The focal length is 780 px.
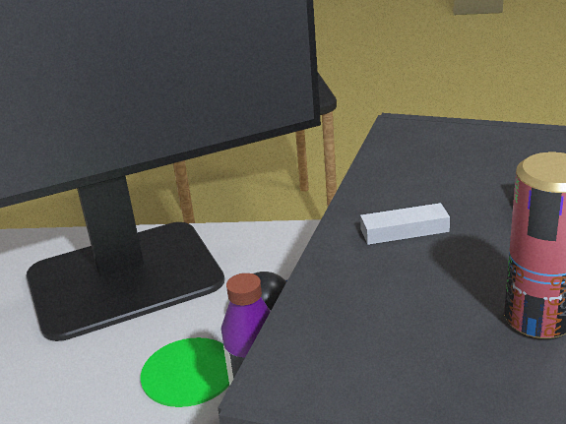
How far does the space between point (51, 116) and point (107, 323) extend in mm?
241

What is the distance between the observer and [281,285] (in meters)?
0.85

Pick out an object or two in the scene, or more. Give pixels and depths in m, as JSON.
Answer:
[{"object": "block", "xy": [405, 223], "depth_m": 0.697}, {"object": "can", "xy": [548, 243], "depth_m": 0.528}, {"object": "monitor", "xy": [95, 108], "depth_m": 0.864}, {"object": "coaster", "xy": [186, 373], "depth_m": 0.821}]

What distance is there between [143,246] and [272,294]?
0.850 ft

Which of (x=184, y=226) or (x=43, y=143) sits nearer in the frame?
(x=43, y=143)

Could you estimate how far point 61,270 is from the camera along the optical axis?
0.99 meters

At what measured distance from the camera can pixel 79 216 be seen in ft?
8.04

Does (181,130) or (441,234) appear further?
(181,130)

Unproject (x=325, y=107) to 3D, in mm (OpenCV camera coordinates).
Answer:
(104, -257, 1913)

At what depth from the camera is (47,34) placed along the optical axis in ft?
2.65

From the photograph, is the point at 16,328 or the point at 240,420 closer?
the point at 240,420

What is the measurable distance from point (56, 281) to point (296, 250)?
0.30m

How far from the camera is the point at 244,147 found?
2.78 meters

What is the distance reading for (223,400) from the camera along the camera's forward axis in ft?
1.81

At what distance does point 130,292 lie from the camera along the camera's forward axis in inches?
37.06

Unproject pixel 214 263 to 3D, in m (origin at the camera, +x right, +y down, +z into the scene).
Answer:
(-0.086, 0.064, 0.980)

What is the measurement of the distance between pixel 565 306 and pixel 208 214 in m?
1.89

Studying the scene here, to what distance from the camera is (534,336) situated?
1.878 feet
